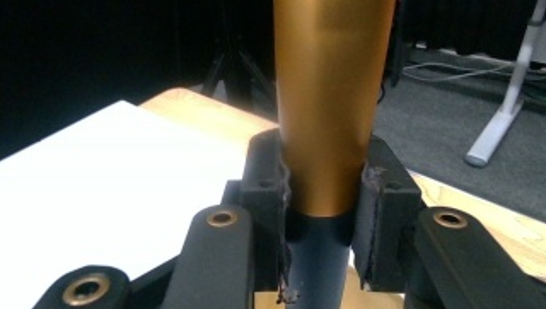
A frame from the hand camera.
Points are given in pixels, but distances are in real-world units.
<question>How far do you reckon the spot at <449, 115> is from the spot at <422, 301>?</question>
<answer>Just about 1678 mm.</answer>
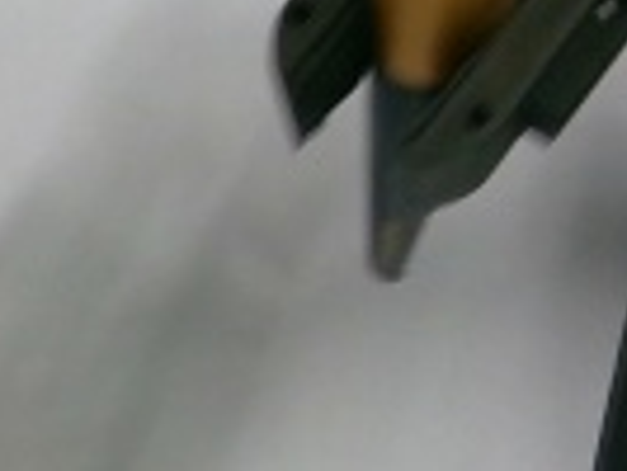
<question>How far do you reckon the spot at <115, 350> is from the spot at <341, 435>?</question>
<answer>Just about 70 mm.</answer>
